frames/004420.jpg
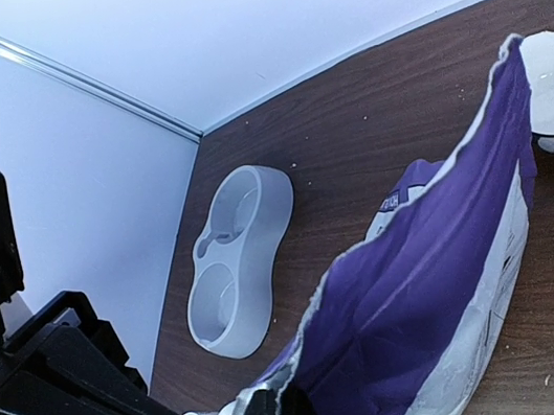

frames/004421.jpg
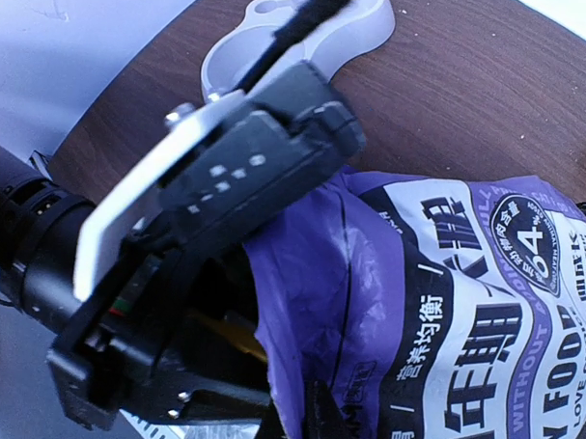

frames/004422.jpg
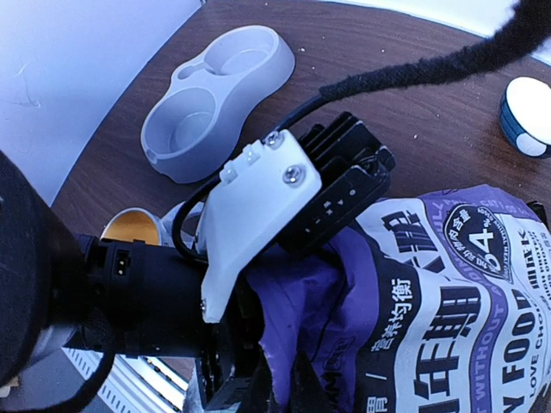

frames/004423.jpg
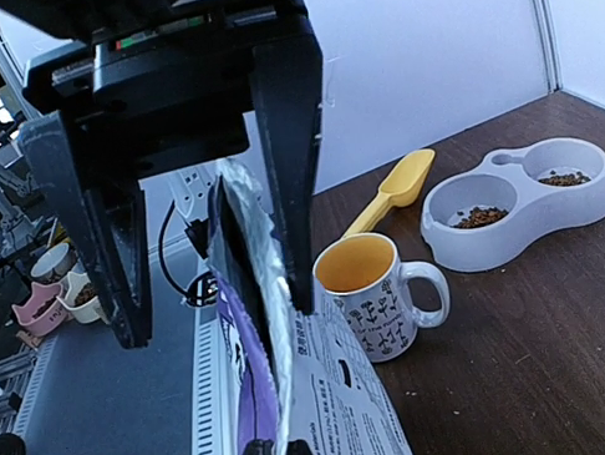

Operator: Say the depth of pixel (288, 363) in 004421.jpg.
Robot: Roughly 8.2 centimetres.
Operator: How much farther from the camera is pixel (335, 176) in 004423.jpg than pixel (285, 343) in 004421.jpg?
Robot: 75.3 centimetres.
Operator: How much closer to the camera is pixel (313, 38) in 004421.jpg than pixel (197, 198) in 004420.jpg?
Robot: 42.7 centimetres.
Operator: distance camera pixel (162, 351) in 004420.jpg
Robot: Roughly 67.5 centimetres.
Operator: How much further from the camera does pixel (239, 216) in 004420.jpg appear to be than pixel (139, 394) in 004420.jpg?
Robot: Roughly 49.4 centimetres.
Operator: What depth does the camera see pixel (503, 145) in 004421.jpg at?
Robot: Roughly 31.4 centimetres.
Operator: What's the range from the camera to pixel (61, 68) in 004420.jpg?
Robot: Roughly 68.1 centimetres.
